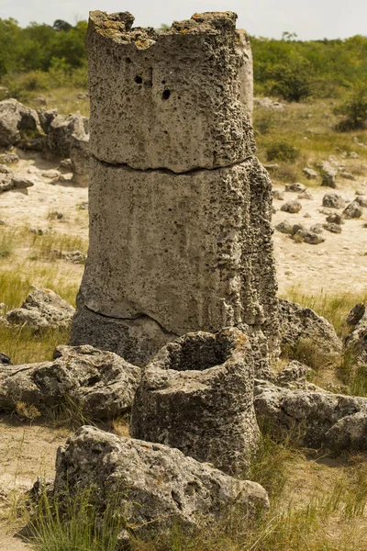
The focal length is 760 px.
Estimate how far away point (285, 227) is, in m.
13.12
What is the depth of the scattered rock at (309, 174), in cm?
1725.0
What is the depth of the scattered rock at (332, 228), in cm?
1346.9
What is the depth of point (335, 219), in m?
13.80
